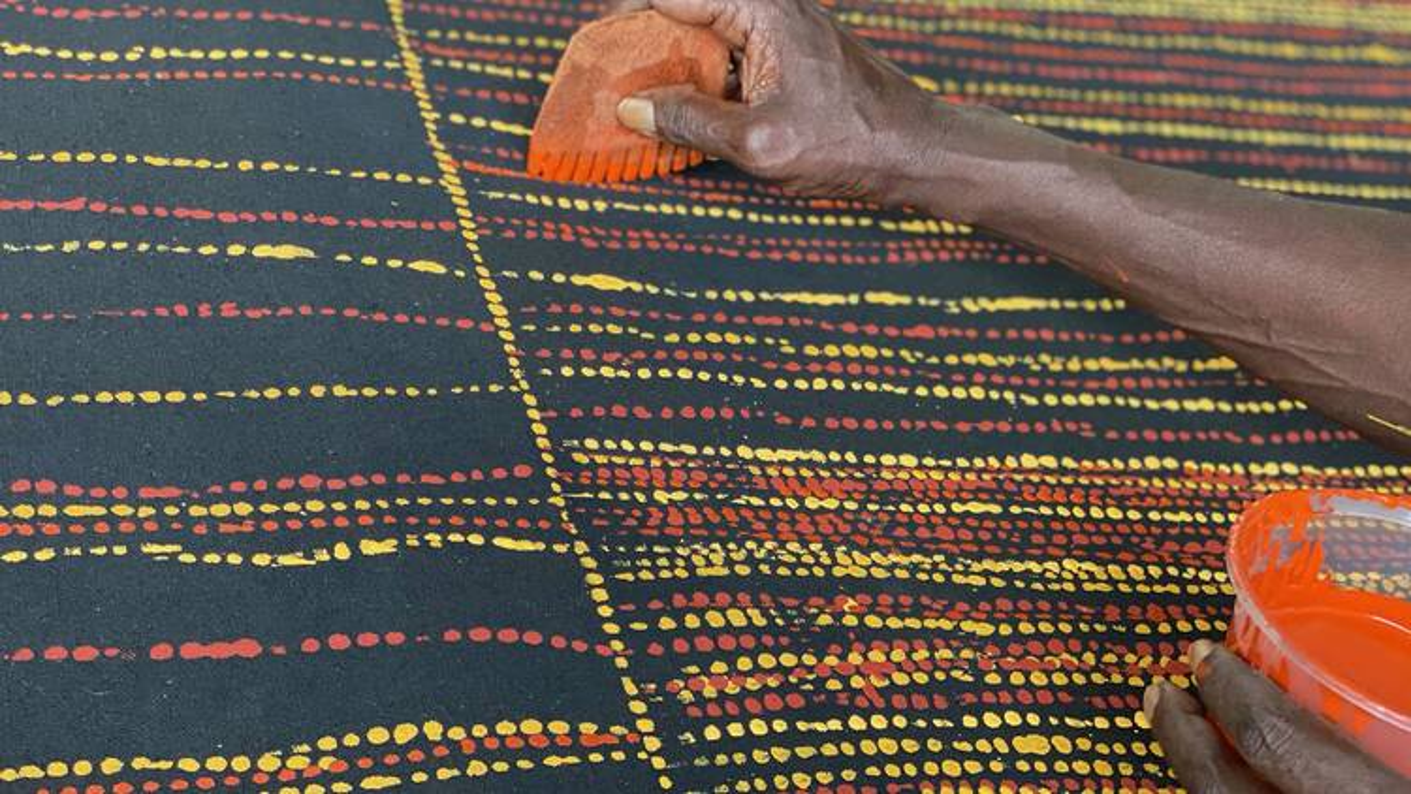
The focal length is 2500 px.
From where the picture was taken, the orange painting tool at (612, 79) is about 120 centimeters away.
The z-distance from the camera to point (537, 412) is 112 centimeters.
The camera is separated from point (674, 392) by 115 centimeters.
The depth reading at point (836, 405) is 117 centimeters.
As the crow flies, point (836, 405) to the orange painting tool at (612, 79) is 19 centimeters.
